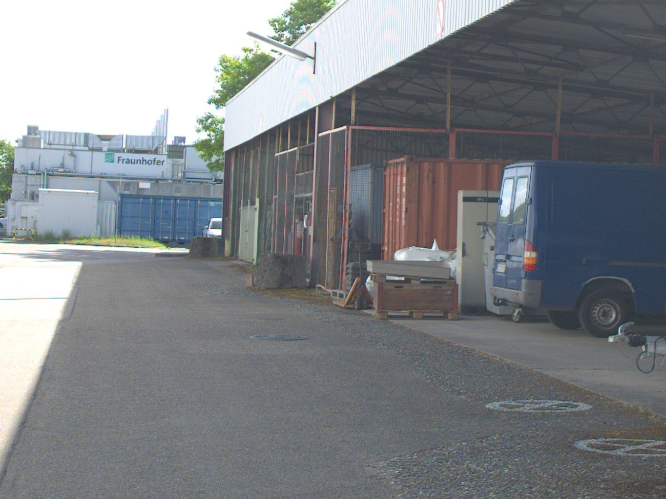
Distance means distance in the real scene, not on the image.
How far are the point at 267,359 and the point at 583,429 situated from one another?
6.06 meters

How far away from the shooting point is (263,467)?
10216 mm

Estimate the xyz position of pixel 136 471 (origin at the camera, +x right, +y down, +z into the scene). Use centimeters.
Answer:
(-117, 131, 992)

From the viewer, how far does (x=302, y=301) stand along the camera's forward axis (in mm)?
29544

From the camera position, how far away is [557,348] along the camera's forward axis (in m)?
19.9

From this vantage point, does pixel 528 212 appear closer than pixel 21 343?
No

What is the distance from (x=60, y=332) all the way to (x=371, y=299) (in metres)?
7.83

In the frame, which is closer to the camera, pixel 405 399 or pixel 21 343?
pixel 405 399

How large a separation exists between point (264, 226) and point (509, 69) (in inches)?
629

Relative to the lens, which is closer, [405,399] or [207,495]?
[207,495]

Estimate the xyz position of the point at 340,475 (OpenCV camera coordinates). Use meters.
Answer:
(0.04, 1.34, 9.98)

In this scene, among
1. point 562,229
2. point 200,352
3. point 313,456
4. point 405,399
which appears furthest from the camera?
point 562,229

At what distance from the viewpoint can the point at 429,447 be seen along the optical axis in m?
11.3

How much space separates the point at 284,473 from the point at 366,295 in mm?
17728

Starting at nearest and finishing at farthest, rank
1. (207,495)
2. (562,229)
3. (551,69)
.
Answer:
(207,495)
(562,229)
(551,69)

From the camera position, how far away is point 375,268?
29978mm

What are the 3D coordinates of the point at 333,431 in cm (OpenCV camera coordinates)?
(1, 129, 1197)

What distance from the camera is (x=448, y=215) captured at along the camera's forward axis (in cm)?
2911

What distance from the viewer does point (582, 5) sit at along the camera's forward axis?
2786 centimetres

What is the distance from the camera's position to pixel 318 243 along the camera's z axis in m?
39.4

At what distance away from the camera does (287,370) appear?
54.7 feet

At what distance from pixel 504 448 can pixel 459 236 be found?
18096 millimetres

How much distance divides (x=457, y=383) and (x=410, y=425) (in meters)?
3.29
